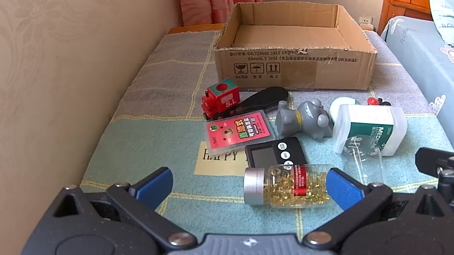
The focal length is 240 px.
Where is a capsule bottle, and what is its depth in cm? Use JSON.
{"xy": [287, 186], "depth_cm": 21.7}
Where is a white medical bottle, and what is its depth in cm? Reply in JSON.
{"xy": [369, 127], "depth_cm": 24.2}
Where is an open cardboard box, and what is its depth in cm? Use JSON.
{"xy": [297, 72], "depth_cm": 35.2}
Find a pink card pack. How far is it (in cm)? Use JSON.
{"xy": [238, 131], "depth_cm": 31.2}
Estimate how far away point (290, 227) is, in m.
0.224
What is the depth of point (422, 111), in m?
0.331
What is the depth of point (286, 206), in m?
0.221
